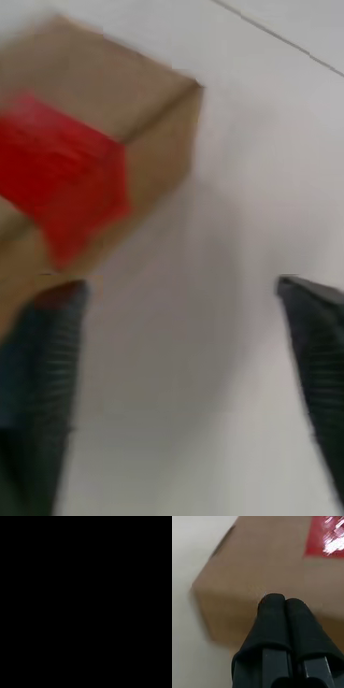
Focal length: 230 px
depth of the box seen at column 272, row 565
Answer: Somewhere near 12.4 cm.
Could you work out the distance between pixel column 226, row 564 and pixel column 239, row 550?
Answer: roughly 1.4 cm
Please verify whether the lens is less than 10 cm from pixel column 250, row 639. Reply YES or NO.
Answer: YES
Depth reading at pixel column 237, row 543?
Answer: About 13.7 cm from the camera.
